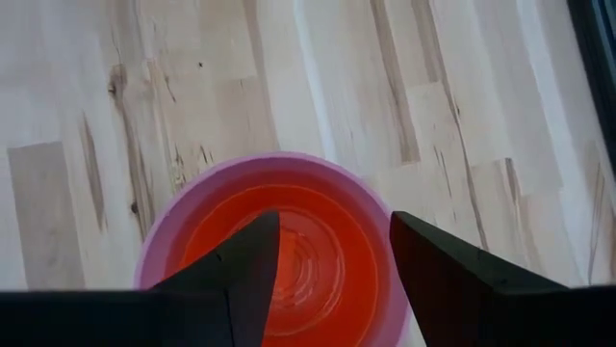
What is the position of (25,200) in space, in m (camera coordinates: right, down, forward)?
(-0.240, 0.022, 0.263)

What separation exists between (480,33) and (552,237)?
20.6 cm

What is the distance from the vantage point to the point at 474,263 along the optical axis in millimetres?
69

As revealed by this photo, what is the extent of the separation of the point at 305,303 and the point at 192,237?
0.096m

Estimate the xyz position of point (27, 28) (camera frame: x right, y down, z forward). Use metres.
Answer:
(-0.248, -0.129, 0.275)

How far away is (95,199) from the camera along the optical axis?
0.874 feet

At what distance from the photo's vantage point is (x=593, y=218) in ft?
0.964

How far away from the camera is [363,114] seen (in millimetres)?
288

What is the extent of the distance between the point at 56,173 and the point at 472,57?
0.392 metres

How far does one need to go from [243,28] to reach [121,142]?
0.149 metres

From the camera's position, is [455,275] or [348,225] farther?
[348,225]

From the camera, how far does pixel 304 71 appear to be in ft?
0.945

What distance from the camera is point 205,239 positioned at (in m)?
0.195

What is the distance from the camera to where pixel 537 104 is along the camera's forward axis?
29.9cm

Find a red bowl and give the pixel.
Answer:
[290,254]

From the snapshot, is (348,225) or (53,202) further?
(53,202)

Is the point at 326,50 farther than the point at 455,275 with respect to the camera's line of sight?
Yes

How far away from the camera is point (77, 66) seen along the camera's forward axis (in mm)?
275
